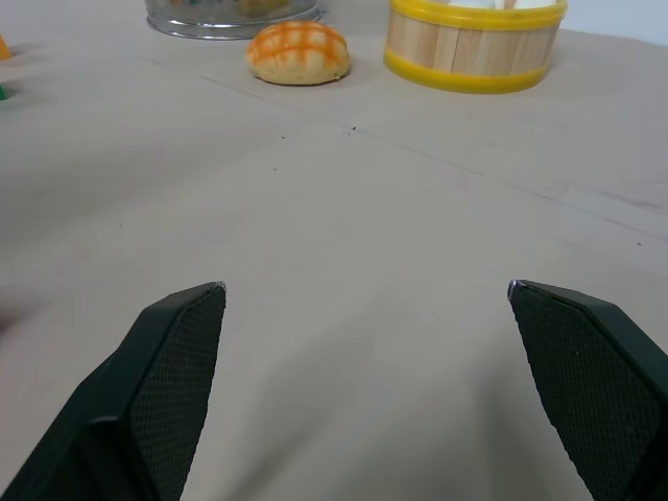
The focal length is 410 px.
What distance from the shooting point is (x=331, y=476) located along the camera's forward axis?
0.118 m

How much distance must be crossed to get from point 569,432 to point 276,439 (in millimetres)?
81

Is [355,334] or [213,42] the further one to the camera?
[213,42]

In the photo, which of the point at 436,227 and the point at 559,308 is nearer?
the point at 559,308

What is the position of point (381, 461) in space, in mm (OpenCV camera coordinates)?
(16, 63, 122)

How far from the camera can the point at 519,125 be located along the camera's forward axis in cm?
30.5

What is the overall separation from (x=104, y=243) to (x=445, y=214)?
175 millimetres

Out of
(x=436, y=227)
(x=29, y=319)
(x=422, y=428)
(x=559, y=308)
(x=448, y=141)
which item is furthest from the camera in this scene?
(x=448, y=141)

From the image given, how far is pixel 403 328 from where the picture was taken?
0.523ft

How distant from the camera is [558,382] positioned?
0.082 metres

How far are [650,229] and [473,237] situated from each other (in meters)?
0.100

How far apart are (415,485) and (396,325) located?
5.8cm

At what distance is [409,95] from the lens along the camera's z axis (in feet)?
1.121

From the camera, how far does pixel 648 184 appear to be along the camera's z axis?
25.0 cm

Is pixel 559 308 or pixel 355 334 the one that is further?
pixel 355 334

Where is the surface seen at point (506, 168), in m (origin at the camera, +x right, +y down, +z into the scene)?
(0.112, -0.051, 0.259)

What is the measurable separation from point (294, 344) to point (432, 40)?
30.8 centimetres

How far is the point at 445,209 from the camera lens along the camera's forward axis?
0.224 metres

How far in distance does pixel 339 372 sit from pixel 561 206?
0.168 metres

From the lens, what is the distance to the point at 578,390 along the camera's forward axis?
0.246 ft

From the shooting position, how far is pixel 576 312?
0.075 meters

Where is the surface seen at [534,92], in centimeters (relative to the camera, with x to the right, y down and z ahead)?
(17.7, -13.5, 35.1)

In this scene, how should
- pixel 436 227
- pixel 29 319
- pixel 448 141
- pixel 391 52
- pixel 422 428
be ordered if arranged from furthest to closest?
pixel 391 52, pixel 448 141, pixel 436 227, pixel 29 319, pixel 422 428
